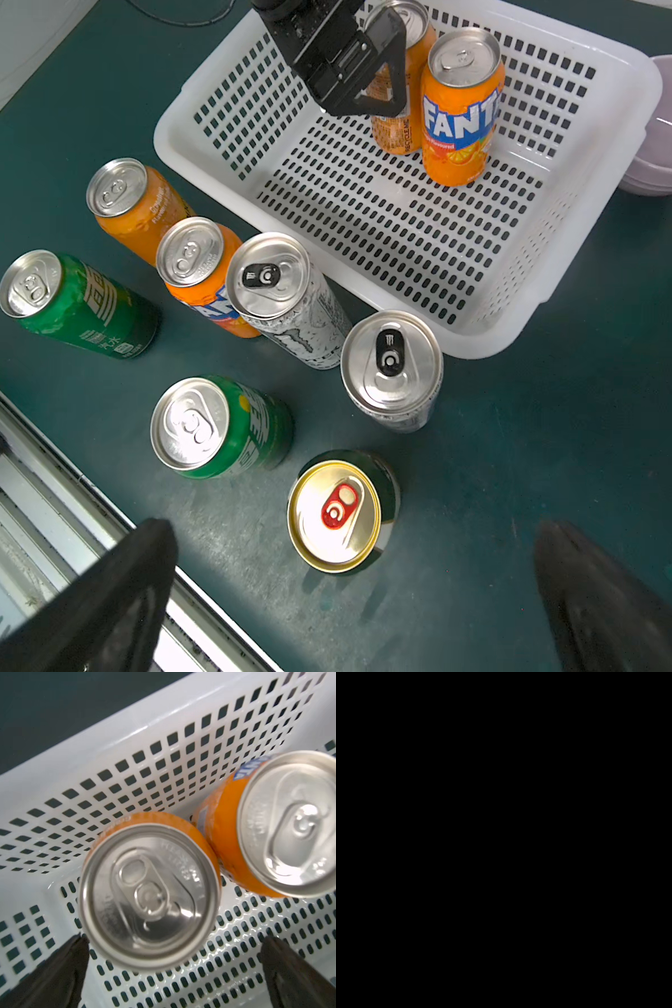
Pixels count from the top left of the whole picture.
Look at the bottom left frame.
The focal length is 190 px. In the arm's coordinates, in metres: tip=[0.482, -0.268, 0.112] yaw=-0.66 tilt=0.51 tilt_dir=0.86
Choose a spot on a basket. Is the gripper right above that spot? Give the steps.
Basket: at (171, 731)
Spot straight below the gripper: (172, 898)
Gap right in the picture: about -0.002 m
Gap up in the picture: about 0.100 m
Picture right, in the arm's axes = (cos(yaw), sin(yaw)) = (cos(-0.66), sin(-0.66)) = (0.790, -0.613)
Picture up, in the arm's axes = (-sin(yaw), cos(yaw)) = (0.613, 0.790)
Move = gap right * picture right + gap up * picture up = -0.002 * (0.790, -0.613) + 0.100 * (0.613, 0.790) = (0.060, 0.080) m
Goal = tip + move = (0.482, -0.268) + (0.060, 0.080) = (0.542, -0.188) m
Length of the move = sqrt(0.060^2 + 0.080^2) = 0.100 m
Lined up (within 0.02 m)? 0.100 >= 0.02, so no
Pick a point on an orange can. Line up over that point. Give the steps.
Orange can: at (150, 894)
Spot straight below the gripper: (172, 898)
Gap right in the picture: about -0.010 m
Gap up in the picture: about 0.029 m
Picture right, in the arm's axes = (cos(yaw), sin(yaw)) = (cos(-0.66), sin(-0.66)) = (0.790, -0.613)
Picture up, in the arm's axes = (-sin(yaw), cos(yaw)) = (0.613, 0.790)
Move = gap right * picture right + gap up * picture up = -0.010 * (0.790, -0.613) + 0.029 * (0.613, 0.790) = (0.010, 0.029) m
Goal = tip + move = (0.482, -0.268) + (0.010, 0.029) = (0.492, -0.239) m
Length of the move = sqrt(0.010^2 + 0.029^2) = 0.031 m
Lined up before the move (within 0.02 m)? 0.031 >= 0.02, so no
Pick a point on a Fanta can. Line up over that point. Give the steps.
Fanta can: at (301, 817)
Spot straight below the gripper: (172, 898)
Gap right in the picture: about 0.048 m
Gap up in the picture: about 0.056 m
Picture right, in the arm's axes = (cos(yaw), sin(yaw)) = (cos(-0.66), sin(-0.66)) = (0.790, -0.613)
Picture up, in the arm's axes = (-sin(yaw), cos(yaw)) = (0.613, 0.790)
Move = gap right * picture right + gap up * picture up = 0.048 * (0.790, -0.613) + 0.056 * (0.613, 0.790) = (0.072, 0.015) m
Goal = tip + move = (0.482, -0.268) + (0.072, 0.015) = (0.554, -0.253) m
Length of the move = sqrt(0.072^2 + 0.015^2) = 0.074 m
Lined up before the move (within 0.02 m)? 0.074 >= 0.02, so no
